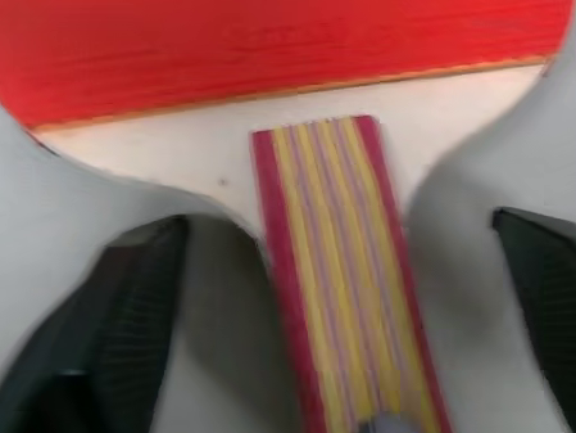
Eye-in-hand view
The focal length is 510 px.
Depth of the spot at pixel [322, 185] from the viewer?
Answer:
99 millimetres
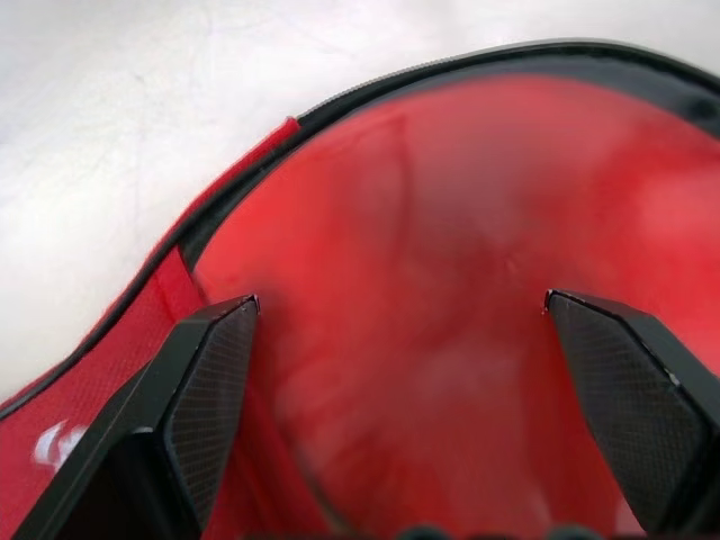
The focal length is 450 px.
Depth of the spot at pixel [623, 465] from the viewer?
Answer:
74 millimetres
